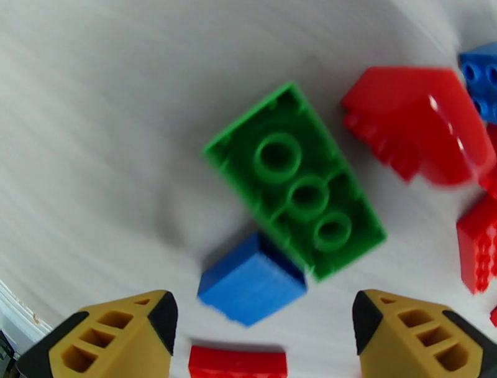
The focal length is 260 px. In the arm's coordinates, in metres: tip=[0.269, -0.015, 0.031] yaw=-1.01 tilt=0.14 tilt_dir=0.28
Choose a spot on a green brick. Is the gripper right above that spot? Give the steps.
Green brick: at (278, 156)
Spot straight below the gripper: (260, 292)
Error right in the picture ≈ 0.004 m
Error up in the picture ≈ 0.057 m
Picture right, in the arm's axes = (cos(yaw), sin(yaw)) = (cos(-1.01), sin(-1.01)) = (0.532, -0.847)
Picture up, in the arm's axes = (-sin(yaw), cos(yaw)) = (0.847, 0.532)
Move = error right × picture right + error up × picture up = 0.004 × (0.532, -0.847) + 0.057 × (0.847, 0.532) = (0.050, 0.027) m
Goal = tip + move = (0.269, -0.015) + (0.050, 0.027) = (0.319, 0.012) m
Length of the move = √(0.050² + 0.027²) = 0.057 m
Lined up (within 0.02 m)? 0.057 ≥ 0.02, so no
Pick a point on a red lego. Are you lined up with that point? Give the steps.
Red lego: at (207, 362)
Spot straight below the gripper: (260, 292)
Error right in the picture ≈ -0.032 m
Error up in the picture ≈ -0.075 m
Picture right, in the arm's axes = (cos(yaw), sin(yaw)) = (cos(-1.01), sin(-1.01)) = (0.532, -0.847)
Picture up, in the arm's axes = (-sin(yaw), cos(yaw)) = (0.847, 0.532)
Move = error right × picture right + error up × picture up = -0.032 × (0.532, -0.847) + (-0.075) × (0.847, 0.532) = (-0.081, -0.013) m
Goal = tip + move = (0.269, -0.015) + (-0.081, -0.013) = (0.188, -0.028) m
Length of the move = √((-0.081)² + (-0.013)²) = 0.082 m
Lined up (within 0.02 m)? 0.082 ≥ 0.02, so no
